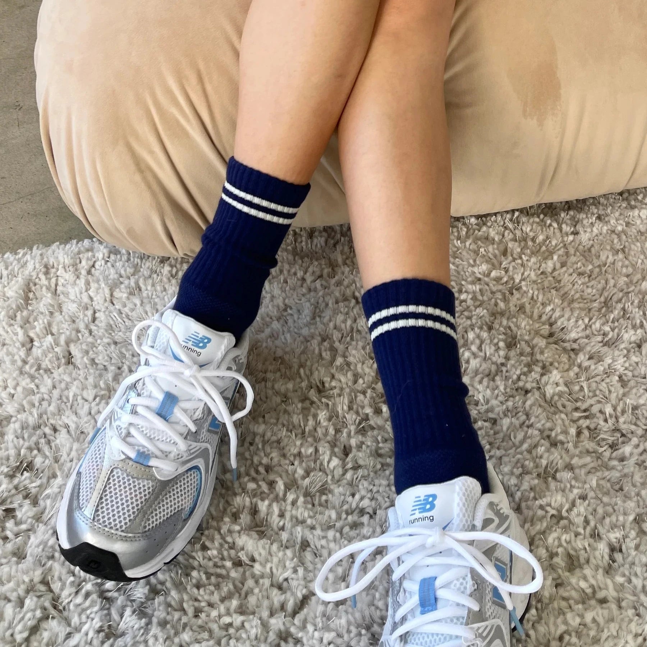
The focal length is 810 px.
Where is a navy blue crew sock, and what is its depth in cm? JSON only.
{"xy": [423, 381], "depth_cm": 62.4}
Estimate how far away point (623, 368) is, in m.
0.751
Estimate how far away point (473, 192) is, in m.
0.791
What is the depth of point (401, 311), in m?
0.631
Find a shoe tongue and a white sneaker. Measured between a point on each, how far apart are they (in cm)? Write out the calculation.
Shoe tongue: at (440, 504), depth ≈ 59.6 cm
White sneaker: at (155, 452), depth ≈ 64.3 cm
Difference in the image plane ≈ 22.2 cm
Depth difference = 64.3 − 59.6 = 4.7 cm
Distance = √(difference in the image plane² + depth difference²) = √(22.2² + 4.7²) = 22.7 cm
